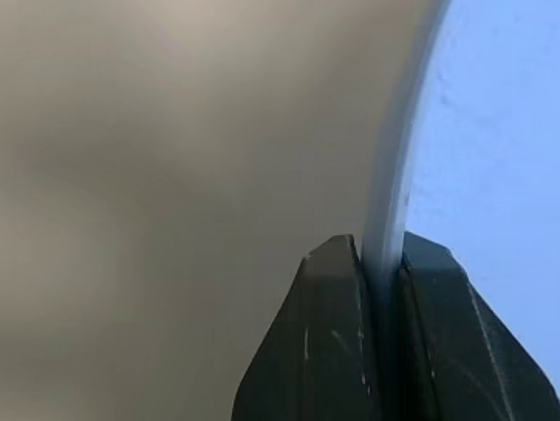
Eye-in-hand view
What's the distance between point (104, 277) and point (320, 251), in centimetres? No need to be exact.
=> 6 centimetres
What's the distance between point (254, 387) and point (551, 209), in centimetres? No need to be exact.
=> 9 centimetres
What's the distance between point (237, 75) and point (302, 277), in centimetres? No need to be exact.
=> 10 centimetres
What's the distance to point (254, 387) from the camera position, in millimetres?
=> 65 millimetres
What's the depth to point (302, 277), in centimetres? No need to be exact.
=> 8 centimetres
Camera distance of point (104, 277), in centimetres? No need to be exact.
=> 13 centimetres
